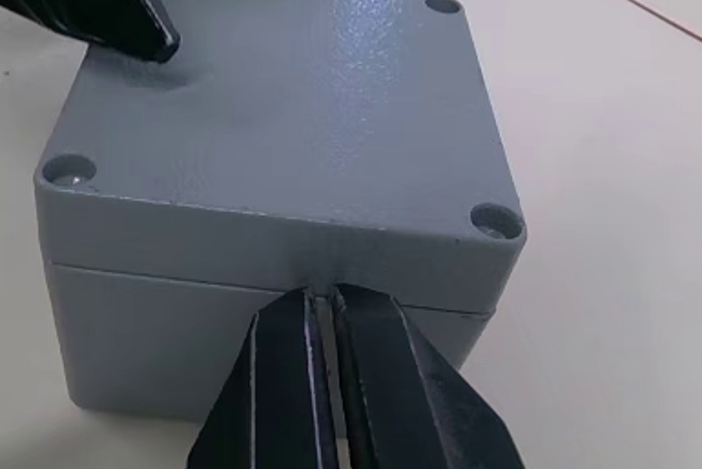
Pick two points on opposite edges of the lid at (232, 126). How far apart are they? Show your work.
Physical size ≈ 6.7 cm
Opposite edges: (64, 105), (505, 160)
Size in pixels = √((505 − 64)² + (160 − 105)²) = 444 px
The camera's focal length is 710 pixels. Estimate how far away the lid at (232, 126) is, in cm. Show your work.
Distance = focal length × physical size ÷ size in pixels = 710 × 6.7 ÷ 444 = 10.7 cm
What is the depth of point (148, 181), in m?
0.094
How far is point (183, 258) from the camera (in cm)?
9.9
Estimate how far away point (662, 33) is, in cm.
28.8
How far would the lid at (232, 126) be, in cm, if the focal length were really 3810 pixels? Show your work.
Distance = focal length × physical size ÷ size in pixels = 3810 × 6.7 ÷ 444 = 57.5 cm
